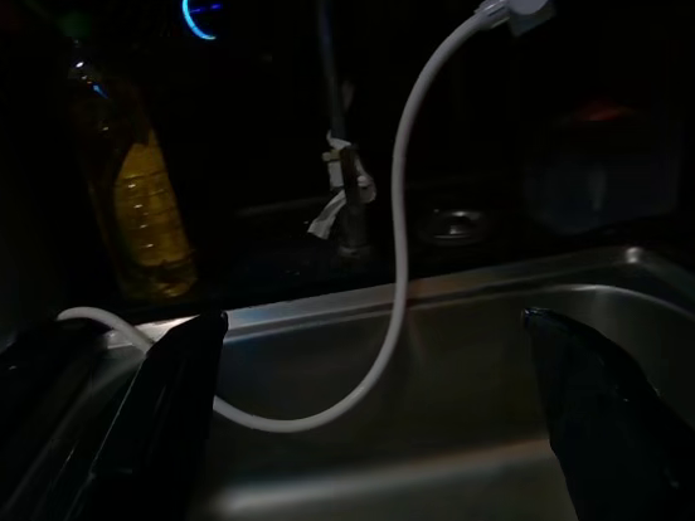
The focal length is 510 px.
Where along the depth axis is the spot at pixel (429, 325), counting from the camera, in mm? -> That's 459 millimetres.
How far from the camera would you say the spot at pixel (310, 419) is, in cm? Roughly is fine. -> About 44 centimetres.
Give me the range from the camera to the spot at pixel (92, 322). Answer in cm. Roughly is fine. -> The spot at pixel (92, 322) sits about 46 centimetres away.
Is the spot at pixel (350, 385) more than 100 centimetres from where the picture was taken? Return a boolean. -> False
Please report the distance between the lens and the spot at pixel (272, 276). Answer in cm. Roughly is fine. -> I'd say 49 centimetres.
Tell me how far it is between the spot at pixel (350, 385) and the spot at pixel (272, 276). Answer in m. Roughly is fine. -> Looks like 0.13 metres.
